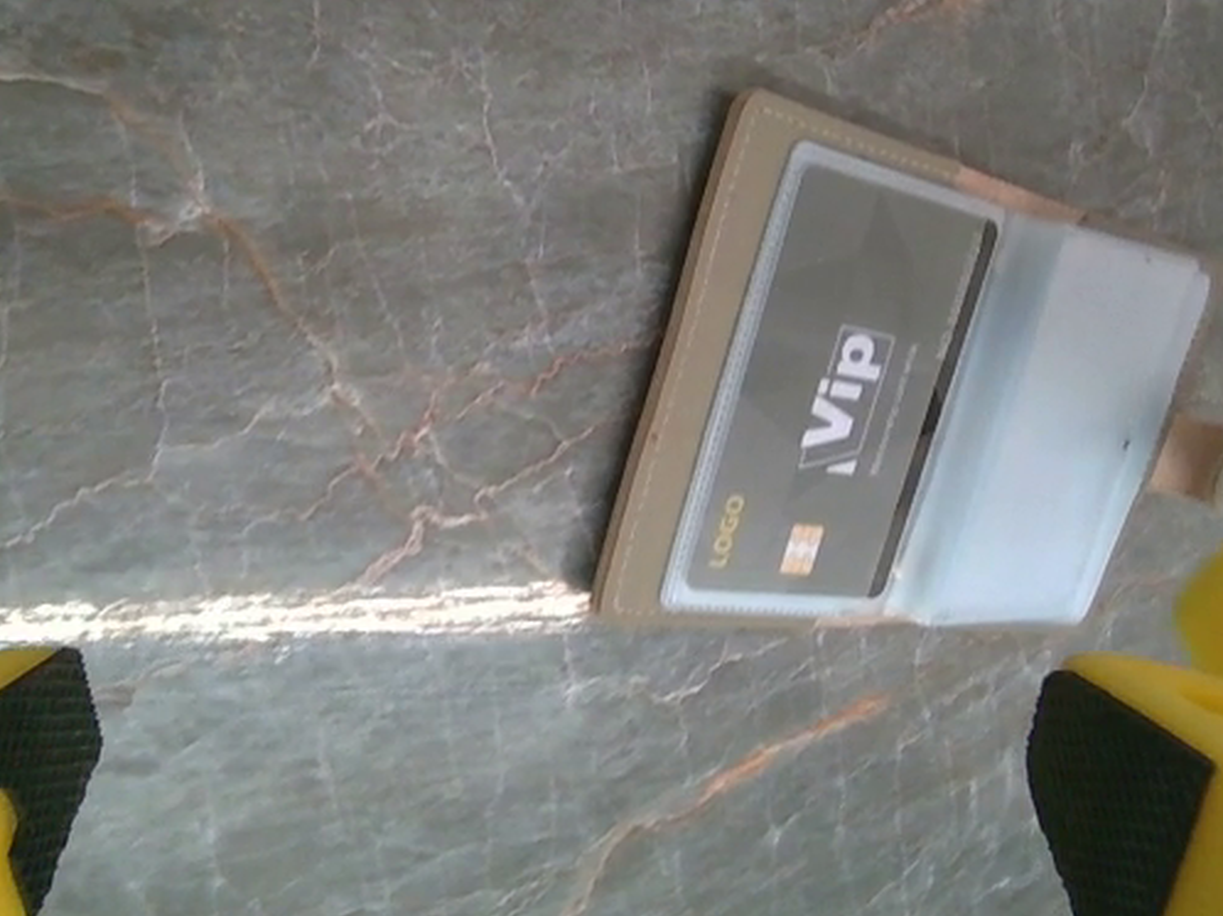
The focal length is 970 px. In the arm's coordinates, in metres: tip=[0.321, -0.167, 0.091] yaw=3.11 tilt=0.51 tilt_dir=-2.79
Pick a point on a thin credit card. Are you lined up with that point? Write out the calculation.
Thin credit card: pixel (865, 286)
Going straight down, the gripper lands at: (349, 436)
Error right in the image ≈ 0.101 m
Error up in the image ≈ 0.016 m
Image right, in the arm's axes = (cos(yaw), sin(yaw)) = (cos(3.11), sin(3.11)) = (-1.000, 0.032)
Image up, in the arm's axes = (-sin(yaw), cos(yaw)) = (-0.032, -1.000)
Move = error right × image right + error up × image up = 0.101 × (-1.000, 0.032) + 0.016 × (-0.032, -1.000) = (-0.102, -0.013) m
Goal = tip + move = (0.321, -0.167) + (-0.102, -0.013) = (0.219, -0.180) m
Length of the move = √((-0.102)² + (-0.013)²) = 0.103 m
Lined up (within 0.02 m)? 0.103 ≥ 0.02, so no
